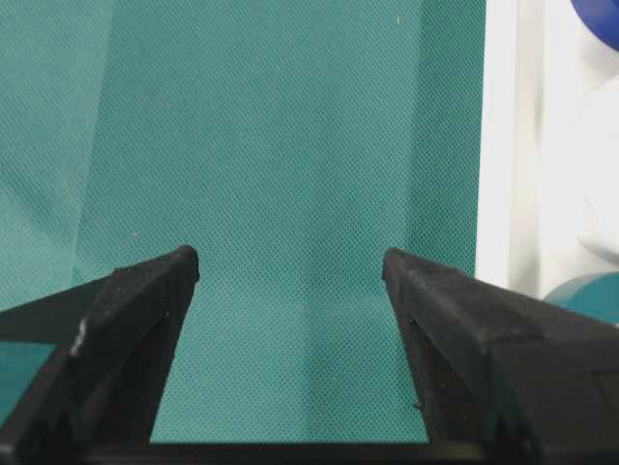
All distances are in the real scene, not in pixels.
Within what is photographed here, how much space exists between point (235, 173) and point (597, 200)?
133mm

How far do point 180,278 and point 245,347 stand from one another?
0.093 metres

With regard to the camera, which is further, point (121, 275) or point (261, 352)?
point (261, 352)

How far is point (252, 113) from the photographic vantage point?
0.774ft

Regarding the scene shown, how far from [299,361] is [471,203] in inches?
3.52

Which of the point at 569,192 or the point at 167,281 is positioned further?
the point at 569,192

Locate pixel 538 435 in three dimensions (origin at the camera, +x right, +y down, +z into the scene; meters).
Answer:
(0.029, 0.024, 0.078)

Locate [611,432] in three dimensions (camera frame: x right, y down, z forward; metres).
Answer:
(0.038, 0.024, 0.078)

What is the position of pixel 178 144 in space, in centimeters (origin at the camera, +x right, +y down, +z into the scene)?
(-4.7, -3.6, 23.1)

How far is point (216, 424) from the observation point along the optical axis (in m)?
0.220

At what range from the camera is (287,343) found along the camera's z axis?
0.746ft

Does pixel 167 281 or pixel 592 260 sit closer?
pixel 167 281

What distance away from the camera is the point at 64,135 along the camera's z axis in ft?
0.741

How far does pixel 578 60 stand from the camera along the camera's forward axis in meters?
0.255

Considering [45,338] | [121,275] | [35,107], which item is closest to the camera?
[45,338]

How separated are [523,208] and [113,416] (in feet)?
0.590

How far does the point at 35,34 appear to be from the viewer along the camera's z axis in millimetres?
229

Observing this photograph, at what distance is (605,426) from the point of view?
0.256ft

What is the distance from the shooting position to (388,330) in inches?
9.16

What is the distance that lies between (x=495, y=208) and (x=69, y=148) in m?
0.149

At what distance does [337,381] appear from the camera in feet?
0.748

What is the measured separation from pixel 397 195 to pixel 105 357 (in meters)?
0.161

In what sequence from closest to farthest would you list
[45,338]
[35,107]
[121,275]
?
[45,338], [121,275], [35,107]
